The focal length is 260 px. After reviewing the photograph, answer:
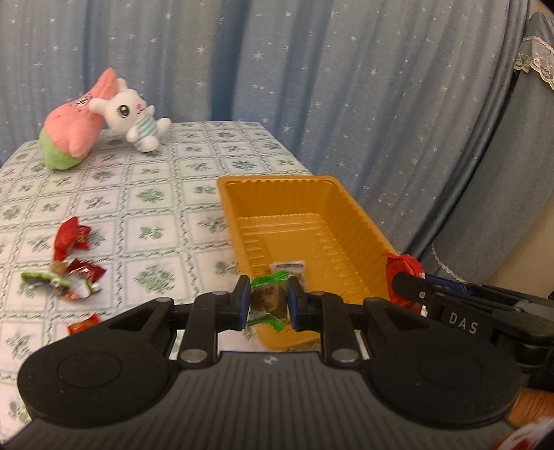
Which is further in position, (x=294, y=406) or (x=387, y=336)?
(x=387, y=336)

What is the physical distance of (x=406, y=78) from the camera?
78.9cm

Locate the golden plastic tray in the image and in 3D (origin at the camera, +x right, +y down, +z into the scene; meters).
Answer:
(350,214), at (0.129, -0.008, 0.402)

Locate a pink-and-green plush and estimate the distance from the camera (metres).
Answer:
(73, 135), 0.374 metres

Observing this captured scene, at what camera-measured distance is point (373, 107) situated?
789mm

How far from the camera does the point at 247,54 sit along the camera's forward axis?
68.7 centimetres

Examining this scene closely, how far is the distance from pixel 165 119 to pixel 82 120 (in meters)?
0.21

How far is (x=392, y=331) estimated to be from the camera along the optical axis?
70 mm

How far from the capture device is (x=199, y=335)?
70mm

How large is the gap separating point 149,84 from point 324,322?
869 mm

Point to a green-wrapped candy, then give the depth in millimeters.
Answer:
(268, 301), 131 millimeters

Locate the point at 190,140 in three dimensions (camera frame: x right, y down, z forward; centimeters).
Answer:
(-20.1, -20.0, 61.2)

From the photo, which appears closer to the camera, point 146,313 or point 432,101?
point 146,313

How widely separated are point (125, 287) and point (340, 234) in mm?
334

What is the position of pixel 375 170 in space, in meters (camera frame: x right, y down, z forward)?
(0.477, -0.220, 1.091)

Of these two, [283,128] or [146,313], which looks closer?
[146,313]

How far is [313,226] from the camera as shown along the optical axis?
44.2 centimetres

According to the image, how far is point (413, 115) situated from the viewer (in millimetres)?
917

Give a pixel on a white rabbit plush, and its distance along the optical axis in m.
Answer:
[132, 115], 0.465 m

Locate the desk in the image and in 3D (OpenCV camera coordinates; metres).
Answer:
[155, 193], at (-0.201, -0.045, 0.426)

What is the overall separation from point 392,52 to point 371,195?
27.52 inches

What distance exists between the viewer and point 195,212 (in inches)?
16.21
